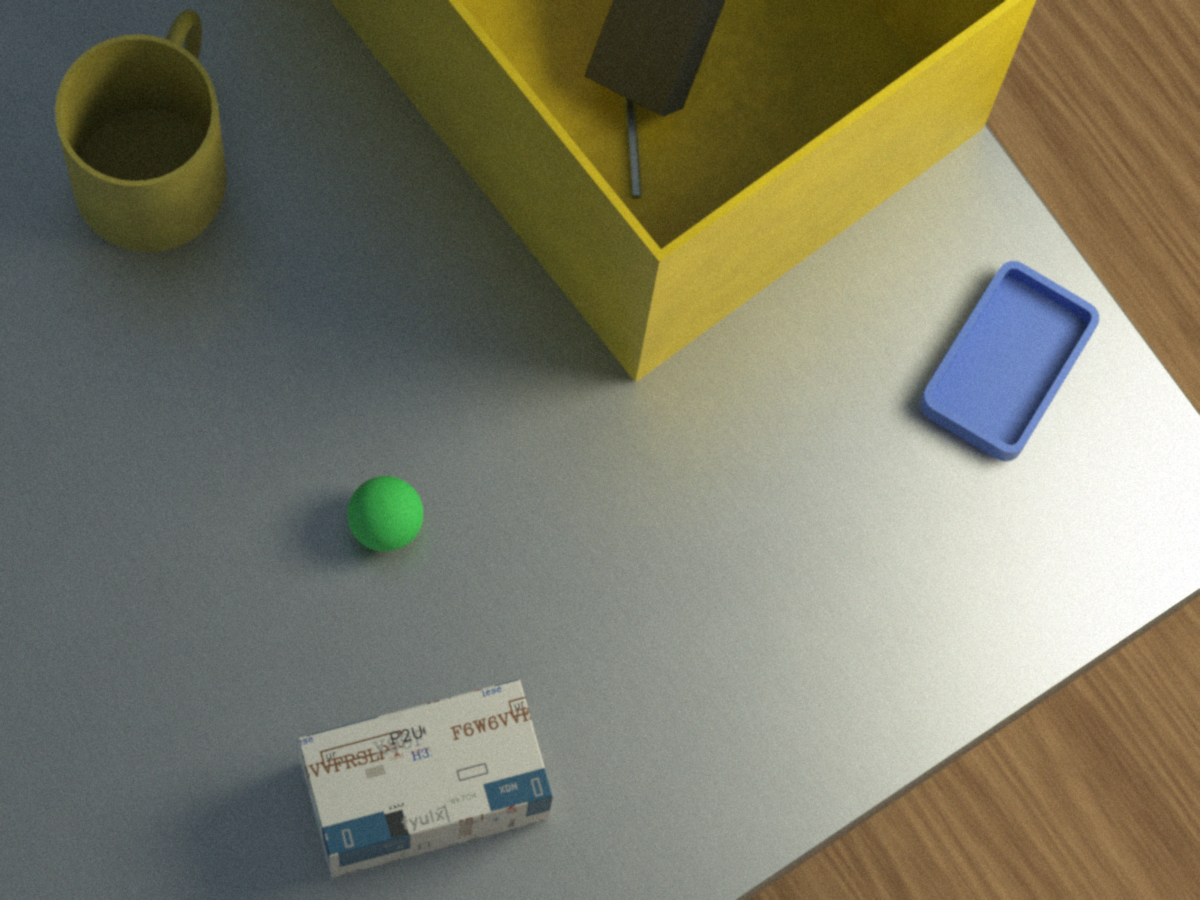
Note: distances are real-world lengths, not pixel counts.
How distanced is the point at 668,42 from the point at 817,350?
19.7 centimetres

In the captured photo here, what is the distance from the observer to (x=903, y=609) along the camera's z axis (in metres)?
2.200

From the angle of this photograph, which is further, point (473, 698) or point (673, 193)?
point (673, 193)

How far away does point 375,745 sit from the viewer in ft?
6.868

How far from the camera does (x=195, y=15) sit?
86.03 inches

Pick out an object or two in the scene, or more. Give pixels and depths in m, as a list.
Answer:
- mug [144,135]: 2.251 m
- tray [1009,361]: 2.240 m

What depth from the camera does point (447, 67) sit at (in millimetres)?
2144

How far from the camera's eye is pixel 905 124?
83.96 inches

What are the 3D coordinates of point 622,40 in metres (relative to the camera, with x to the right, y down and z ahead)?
(0.013, -0.236, 2.230)

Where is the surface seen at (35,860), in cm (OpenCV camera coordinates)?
(-31.2, 22.7, 213.8)

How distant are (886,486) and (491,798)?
30.8 centimetres

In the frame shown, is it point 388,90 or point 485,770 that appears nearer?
point 485,770

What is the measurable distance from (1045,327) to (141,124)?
53.9 centimetres

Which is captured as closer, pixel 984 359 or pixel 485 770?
pixel 485 770

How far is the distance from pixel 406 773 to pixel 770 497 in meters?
0.279

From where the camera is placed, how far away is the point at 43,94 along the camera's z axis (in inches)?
88.94

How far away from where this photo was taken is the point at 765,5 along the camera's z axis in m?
2.292

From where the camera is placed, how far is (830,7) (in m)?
2.294
